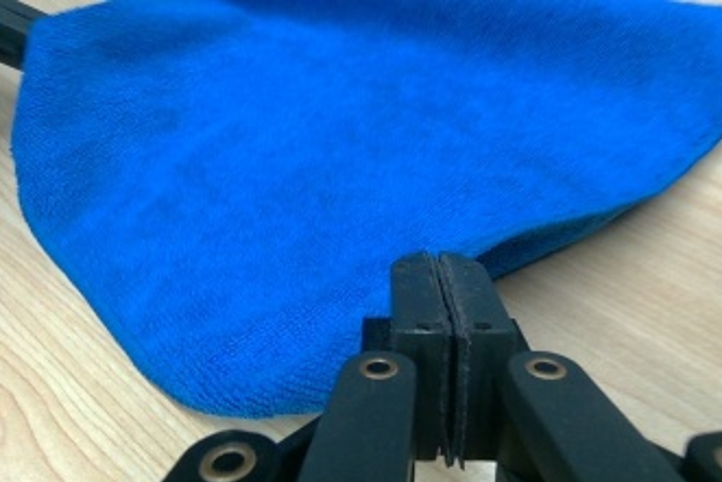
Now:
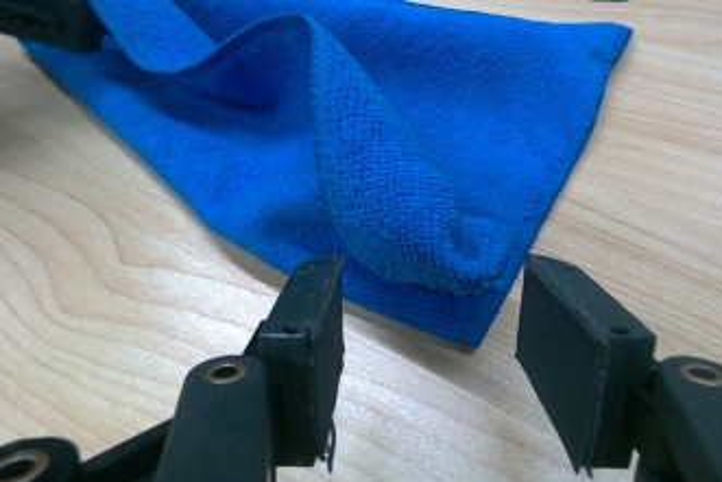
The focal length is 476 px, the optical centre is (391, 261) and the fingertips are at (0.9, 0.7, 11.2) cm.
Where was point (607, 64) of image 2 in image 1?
out of view
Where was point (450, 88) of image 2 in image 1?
[588, 62]
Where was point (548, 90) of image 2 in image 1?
[695, 69]
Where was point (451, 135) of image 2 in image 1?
[585, 110]
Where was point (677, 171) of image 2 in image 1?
out of view
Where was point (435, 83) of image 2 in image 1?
[572, 57]
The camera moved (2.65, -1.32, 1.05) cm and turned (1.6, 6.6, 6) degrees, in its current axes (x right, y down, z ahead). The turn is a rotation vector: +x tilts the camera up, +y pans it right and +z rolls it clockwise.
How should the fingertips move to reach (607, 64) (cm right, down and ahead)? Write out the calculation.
Same point in image 1: out of view, so can't triangulate
Estimated depth ≈ 19.9 cm
Right of the camera = (x − centre x) × depth / focal length = (607 − 391) × 19.9 / 476 = 9.0 cm
Down from the camera = (y − centre y) × depth / focal length = (64 − 261) × 19.9 / 476 = -8.2 cm
Offset = (right, down, depth) − fingertips = (9.0, -8.2, 19.9) − (0.9, 0.7, 11.2) = (8.1, -8.9, 8.7) cm
Between the fingers? no
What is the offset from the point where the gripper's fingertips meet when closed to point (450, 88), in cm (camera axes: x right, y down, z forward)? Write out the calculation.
Same point in image 1: (588, 62)
Lens distortion: small
Corrected for the turn = (588, 62) rotated by (-1.6, -6.6, -6) degrees = (505, 69)
Shift in x = 505 − 450 = 55 px
Pixels from centre = 505 − 391 = 114 px
Depth = (focal length × move right − pixels from centre × move ahead) / shift = (476 × 2.65 − 114 × 1.05) / 55 = (1261.4 − 119.7) / 55 = 1141.7 / 55 = 20.8 cm
Right of the camera = (x − centre x) × depth / focal length = (450 − 391) × 20.8 / 476 = 2.6 cm
Down from the camera = (y − centre y) × depth / focal length = (88 − 261) × 20.8 / 476 = -7.6 cm
Offset = (right, down, depth) − fingertips = (2.6, -7.6, 20.8) − (0.9, 0.7, 11.2) = (1.7, -8.3, 9.6) cm
Between the fingers? no
